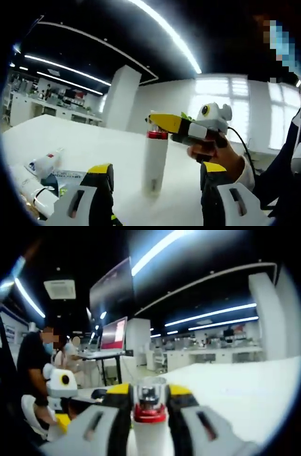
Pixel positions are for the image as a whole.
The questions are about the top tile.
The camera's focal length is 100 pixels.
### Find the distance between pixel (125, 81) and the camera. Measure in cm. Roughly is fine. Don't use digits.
two hundred ninety-two centimetres

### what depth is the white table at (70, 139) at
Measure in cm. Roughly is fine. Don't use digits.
thirty centimetres

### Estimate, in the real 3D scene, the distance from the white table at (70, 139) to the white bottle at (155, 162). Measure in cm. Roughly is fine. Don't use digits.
thirty-eight centimetres

